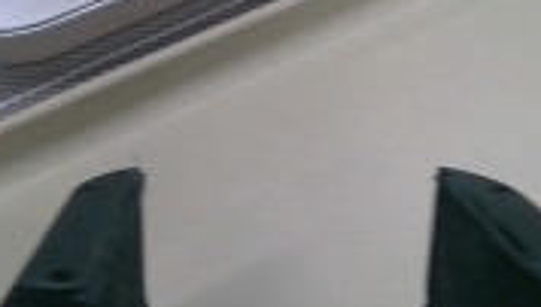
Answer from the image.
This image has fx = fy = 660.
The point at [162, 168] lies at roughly 14.9 cm from the camera.
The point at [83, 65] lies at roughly 16.6 cm from the camera.
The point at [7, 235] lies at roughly 13.7 cm from the camera.
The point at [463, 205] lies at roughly 8.4 cm from the camera.
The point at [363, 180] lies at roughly 15.2 cm from the camera.
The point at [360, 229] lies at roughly 14.5 cm from the camera.
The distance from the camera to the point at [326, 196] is 14.9 cm.
